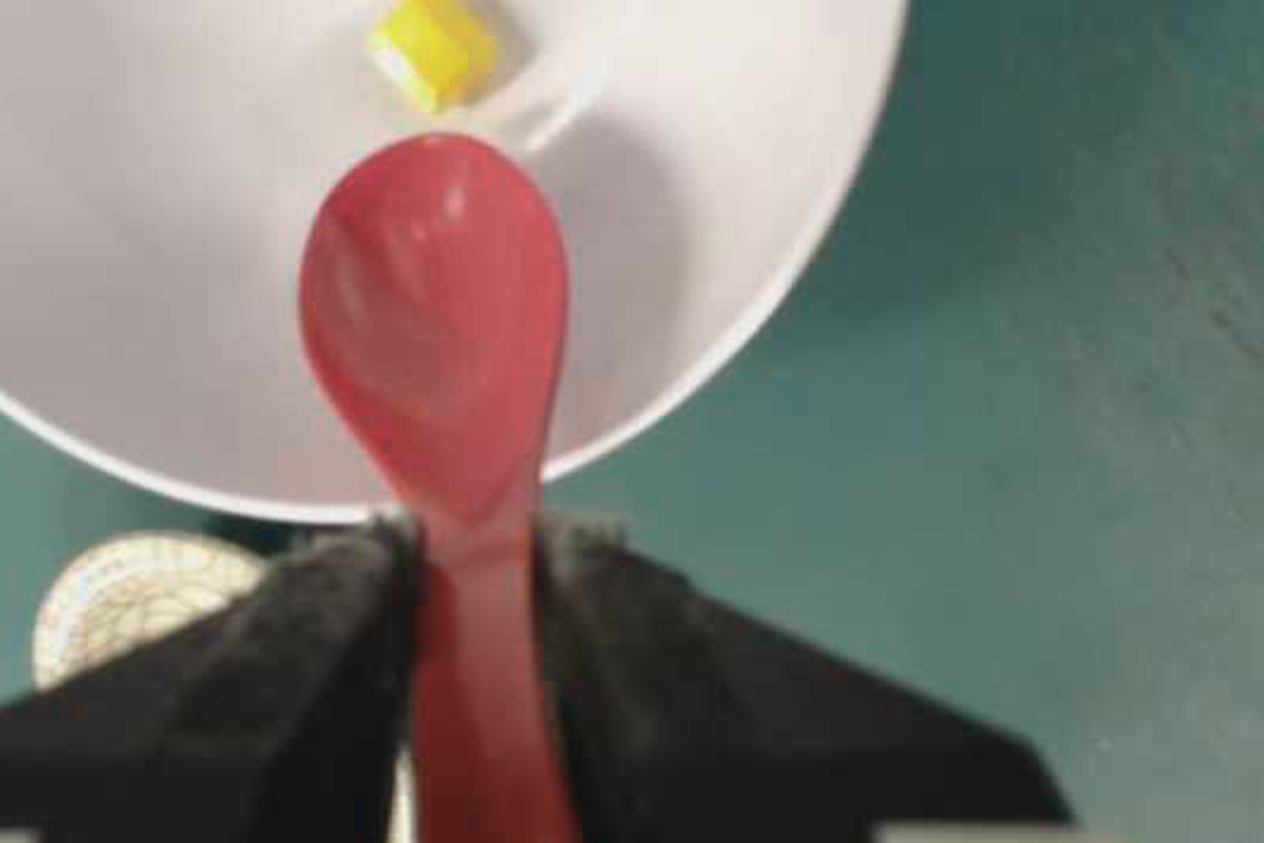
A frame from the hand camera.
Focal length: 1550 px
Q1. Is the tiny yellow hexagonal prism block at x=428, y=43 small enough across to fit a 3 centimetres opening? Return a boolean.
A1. true

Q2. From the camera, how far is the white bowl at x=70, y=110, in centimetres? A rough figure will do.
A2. 22 centimetres

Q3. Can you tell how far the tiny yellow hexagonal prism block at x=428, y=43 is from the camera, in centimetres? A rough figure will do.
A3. 21 centimetres

